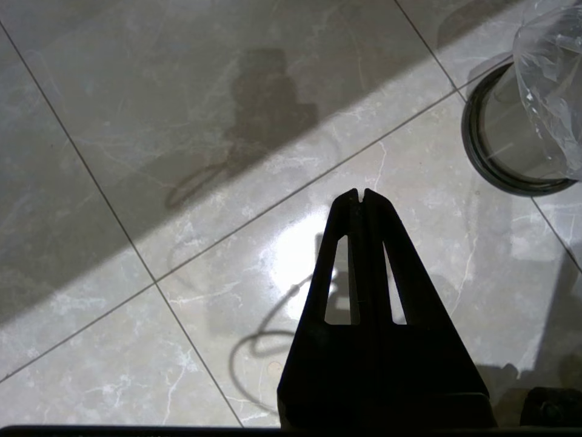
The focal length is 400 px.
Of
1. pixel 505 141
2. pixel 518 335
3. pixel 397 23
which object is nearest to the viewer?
pixel 505 141

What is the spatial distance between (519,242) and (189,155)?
1.911ft

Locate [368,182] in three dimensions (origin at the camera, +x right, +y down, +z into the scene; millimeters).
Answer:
(129, -57, 635)

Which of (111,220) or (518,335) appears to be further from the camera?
(111,220)

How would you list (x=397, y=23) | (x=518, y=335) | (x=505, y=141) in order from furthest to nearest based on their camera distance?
(x=397, y=23) → (x=518, y=335) → (x=505, y=141)

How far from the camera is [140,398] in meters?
0.661

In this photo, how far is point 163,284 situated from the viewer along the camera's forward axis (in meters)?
0.679

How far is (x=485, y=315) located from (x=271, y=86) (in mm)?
537

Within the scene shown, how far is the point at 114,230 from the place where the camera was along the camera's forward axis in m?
0.698

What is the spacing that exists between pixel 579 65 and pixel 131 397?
0.760 metres

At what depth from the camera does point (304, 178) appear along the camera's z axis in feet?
2.220

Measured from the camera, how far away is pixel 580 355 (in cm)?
59.8

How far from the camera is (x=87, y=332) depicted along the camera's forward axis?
0.688 meters

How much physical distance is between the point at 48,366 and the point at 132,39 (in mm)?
583

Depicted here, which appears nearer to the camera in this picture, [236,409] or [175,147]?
[236,409]

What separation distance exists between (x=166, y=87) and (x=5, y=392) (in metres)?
0.585

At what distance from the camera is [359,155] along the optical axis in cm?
67.1

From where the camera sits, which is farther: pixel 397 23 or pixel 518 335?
pixel 397 23

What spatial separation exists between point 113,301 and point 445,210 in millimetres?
583

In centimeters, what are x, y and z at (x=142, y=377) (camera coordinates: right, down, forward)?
(-24.3, 26.2, 66.5)

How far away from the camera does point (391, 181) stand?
0.661m

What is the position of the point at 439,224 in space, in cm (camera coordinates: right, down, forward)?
(25.3, 1.2, 64.5)

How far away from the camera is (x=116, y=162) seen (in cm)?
70.9
